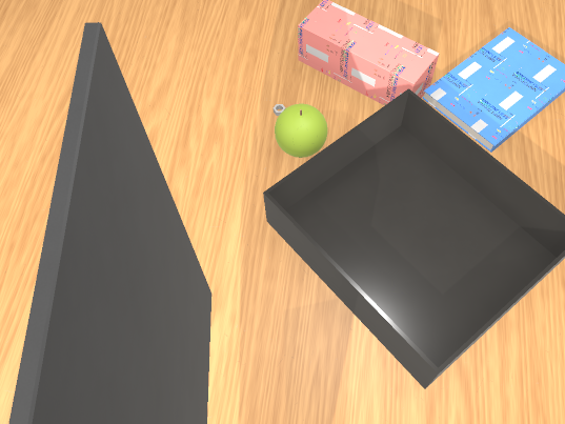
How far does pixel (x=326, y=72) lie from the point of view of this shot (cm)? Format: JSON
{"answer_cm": 88.2}
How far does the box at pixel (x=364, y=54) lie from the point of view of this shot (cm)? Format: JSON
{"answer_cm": 81.0}
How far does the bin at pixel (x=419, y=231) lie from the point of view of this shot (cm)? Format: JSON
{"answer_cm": 74.3}
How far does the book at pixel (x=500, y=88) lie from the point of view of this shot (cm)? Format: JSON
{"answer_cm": 84.2}
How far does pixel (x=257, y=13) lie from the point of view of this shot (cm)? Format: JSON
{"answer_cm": 96.3}
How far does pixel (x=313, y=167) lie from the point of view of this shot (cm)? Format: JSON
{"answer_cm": 73.3}
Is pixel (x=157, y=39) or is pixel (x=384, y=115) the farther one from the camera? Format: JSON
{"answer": "pixel (x=157, y=39)"}
